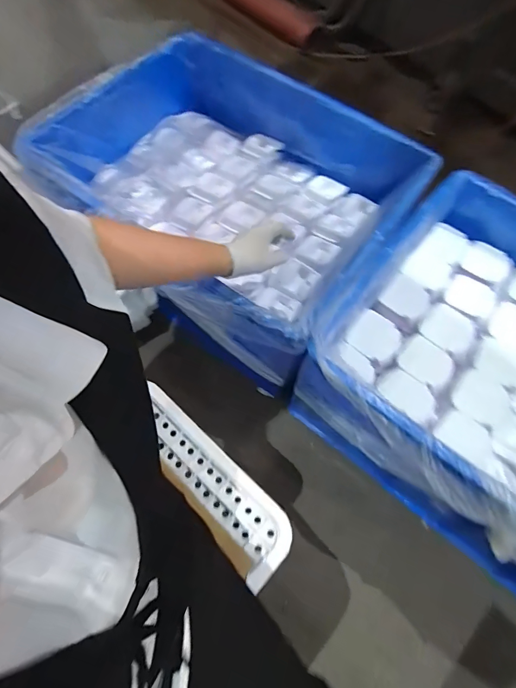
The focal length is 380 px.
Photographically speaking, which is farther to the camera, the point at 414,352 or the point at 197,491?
the point at 414,352

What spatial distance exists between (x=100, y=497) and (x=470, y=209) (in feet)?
2.782

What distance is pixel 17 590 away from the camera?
0.678 ft

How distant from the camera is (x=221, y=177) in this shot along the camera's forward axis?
36.33 inches

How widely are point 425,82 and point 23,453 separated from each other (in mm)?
1722

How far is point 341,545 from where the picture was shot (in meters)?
0.813

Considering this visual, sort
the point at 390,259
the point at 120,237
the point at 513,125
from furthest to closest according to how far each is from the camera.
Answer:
1. the point at 513,125
2. the point at 390,259
3. the point at 120,237

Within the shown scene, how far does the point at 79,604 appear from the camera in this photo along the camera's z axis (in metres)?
0.228

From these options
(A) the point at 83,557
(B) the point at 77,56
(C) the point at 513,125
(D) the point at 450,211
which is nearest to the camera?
(A) the point at 83,557

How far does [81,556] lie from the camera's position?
0.782 feet

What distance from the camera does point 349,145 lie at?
0.857 metres

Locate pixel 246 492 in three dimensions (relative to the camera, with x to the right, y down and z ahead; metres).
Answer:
(-0.018, 0.225, 0.581)

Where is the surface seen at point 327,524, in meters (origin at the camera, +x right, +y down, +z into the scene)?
(0.151, 0.390, 0.833)

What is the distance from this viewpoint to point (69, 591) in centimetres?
22.4

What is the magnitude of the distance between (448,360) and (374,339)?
139mm

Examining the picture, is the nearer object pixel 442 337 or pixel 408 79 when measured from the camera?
pixel 442 337

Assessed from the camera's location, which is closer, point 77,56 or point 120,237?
point 120,237

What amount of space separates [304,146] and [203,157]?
25.4cm

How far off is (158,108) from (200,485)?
0.971 m

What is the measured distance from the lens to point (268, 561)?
541 mm

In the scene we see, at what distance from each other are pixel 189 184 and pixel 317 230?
13.29 inches

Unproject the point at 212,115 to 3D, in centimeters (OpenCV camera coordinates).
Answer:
(-12.4, -63.3, 103.5)

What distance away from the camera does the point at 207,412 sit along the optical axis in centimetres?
95.6
